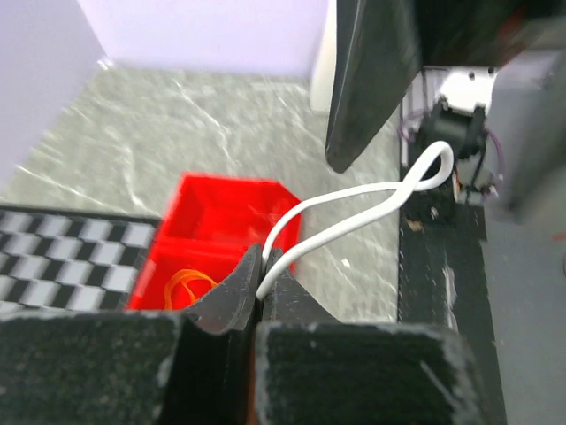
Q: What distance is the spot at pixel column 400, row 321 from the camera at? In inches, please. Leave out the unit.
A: 17.6
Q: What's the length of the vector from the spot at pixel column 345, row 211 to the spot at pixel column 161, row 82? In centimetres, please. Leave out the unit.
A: 52.2
